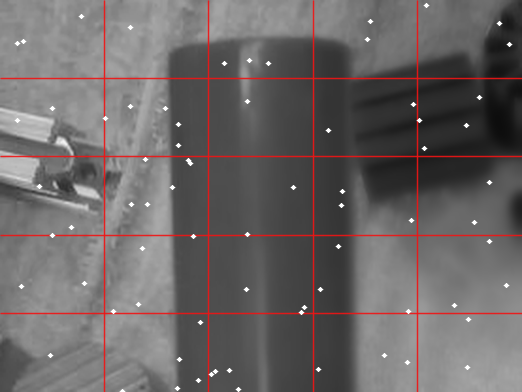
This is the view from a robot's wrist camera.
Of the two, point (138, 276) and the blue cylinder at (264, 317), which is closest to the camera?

The blue cylinder at (264, 317).

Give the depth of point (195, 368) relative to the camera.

About 9.3 cm.

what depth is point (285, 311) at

About 9.0 cm.

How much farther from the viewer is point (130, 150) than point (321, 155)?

About 31.3 cm.

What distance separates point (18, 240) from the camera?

About 40.4 cm.

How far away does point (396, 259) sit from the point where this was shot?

About 37.4 cm.

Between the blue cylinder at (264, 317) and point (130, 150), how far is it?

About 31.9 cm.

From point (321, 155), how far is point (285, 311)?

About 1.3 cm.

